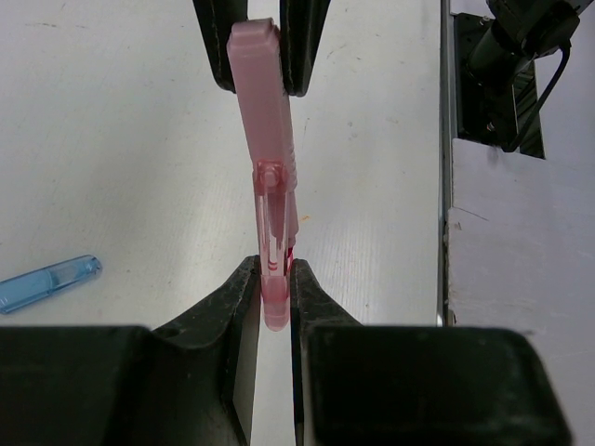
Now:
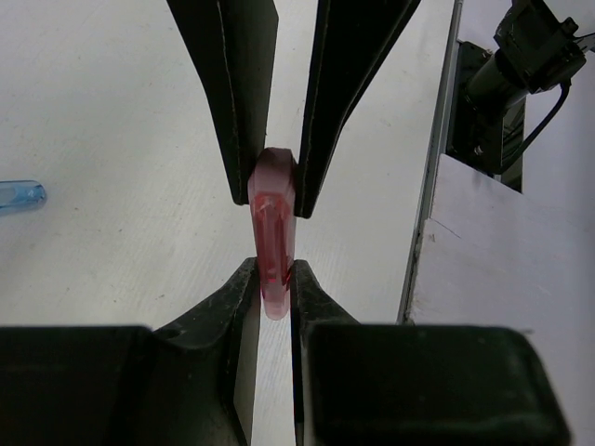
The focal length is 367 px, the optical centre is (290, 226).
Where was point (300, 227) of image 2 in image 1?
[329, 242]
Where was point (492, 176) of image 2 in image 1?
[510, 150]
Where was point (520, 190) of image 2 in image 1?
[542, 156]
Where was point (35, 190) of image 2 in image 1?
[91, 262]
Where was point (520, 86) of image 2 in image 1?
[519, 55]
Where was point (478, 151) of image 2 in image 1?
[490, 128]
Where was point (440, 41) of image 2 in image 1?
[434, 19]
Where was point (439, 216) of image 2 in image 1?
[461, 202]
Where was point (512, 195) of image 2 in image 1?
[535, 163]
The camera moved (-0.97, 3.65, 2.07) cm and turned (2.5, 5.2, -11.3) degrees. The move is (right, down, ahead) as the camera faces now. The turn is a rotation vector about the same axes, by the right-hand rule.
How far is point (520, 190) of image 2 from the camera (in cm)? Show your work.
Match in image 1: (542, 156)
Lens distortion: small
Corrected for the turn = (542, 156) rotated by (-2.5, -5.2, 11.3) degrees = (502, 220)
Disparity in y = 220 - 190 = 30 px
Pixels from centre = 220 - 226 = -6 px
Depth = (focal length * move down - pixels from centre * move ahead) / disparity = (367 * 3.65 - (-6) * 2.07) / 30 = (1339.55 - (-12.42)) / 30 = 1351.97 / 30 = 45.1 cm
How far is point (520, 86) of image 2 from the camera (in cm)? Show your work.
Match in image 1: (519, 55)
Lens distortion: small
Corrected for the turn = (519, 55) rotated by (-2.5, -5.2, 11.3) degrees = (497, 124)
Disparity in y = 124 - 86 = 38 px
Pixels from centre = 124 - 226 = -102 px
Depth = (focal length * move down - pixels from centre * move ahead) / disparity = (367 * 3.65 - (-102) * 2.07) / 38 = (1339.55 - (-211.14)) / 38 = 1550.69 / 38 = 40.8 cm
